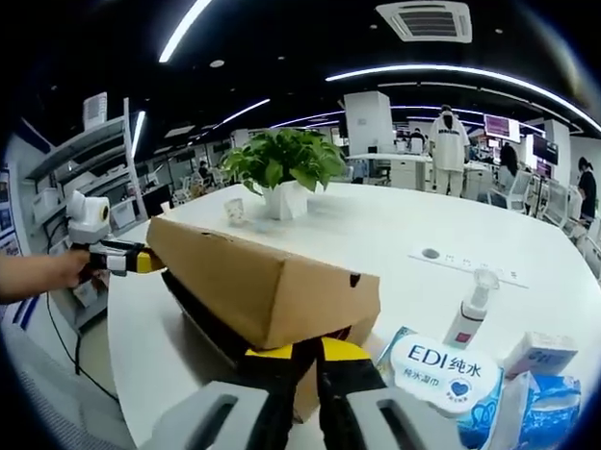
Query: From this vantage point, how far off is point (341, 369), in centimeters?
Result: Roughly 6.9 centimeters
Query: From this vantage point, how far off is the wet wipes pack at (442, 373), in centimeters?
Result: Roughly 9.9 centimeters
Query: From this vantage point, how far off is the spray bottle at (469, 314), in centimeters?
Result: Roughly 12.7 centimeters
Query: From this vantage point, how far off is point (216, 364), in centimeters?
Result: Roughly 20.4 centimeters
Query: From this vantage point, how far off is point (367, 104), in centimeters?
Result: Roughly 451.5 centimeters
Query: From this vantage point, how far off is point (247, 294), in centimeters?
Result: Roughly 8.6 centimeters
